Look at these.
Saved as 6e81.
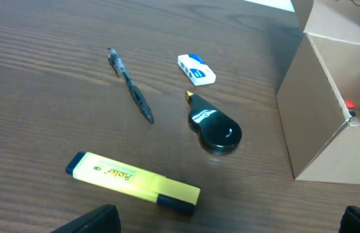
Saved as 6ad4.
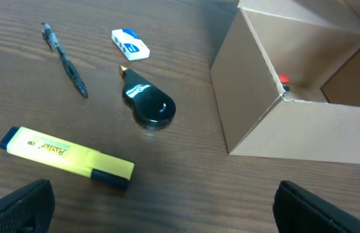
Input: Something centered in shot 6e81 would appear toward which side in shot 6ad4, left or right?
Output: left
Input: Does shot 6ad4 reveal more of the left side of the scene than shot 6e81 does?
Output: no
